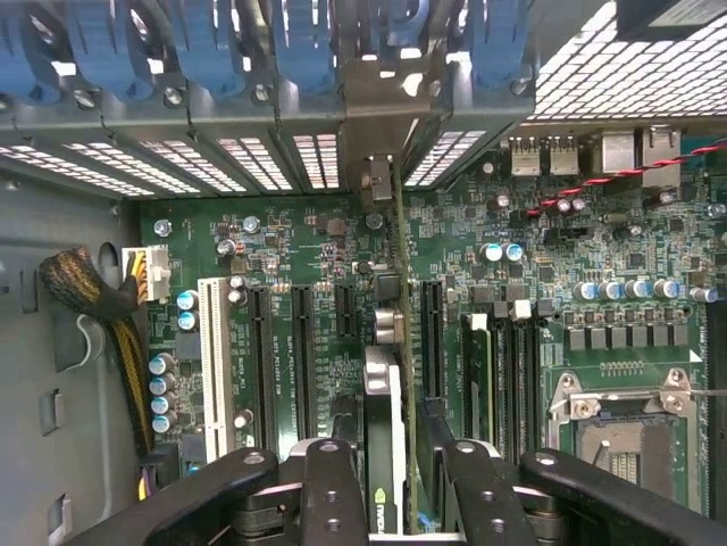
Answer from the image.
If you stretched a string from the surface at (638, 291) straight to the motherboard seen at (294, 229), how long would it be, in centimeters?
17.0 centimeters.
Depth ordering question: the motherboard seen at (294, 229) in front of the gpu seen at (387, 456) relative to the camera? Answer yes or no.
No.
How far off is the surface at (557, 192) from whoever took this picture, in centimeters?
21.4 centimeters.
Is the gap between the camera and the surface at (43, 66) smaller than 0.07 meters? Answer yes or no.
No.
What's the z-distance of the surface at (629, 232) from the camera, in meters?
0.215 meters.
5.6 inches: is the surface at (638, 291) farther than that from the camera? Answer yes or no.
Yes.
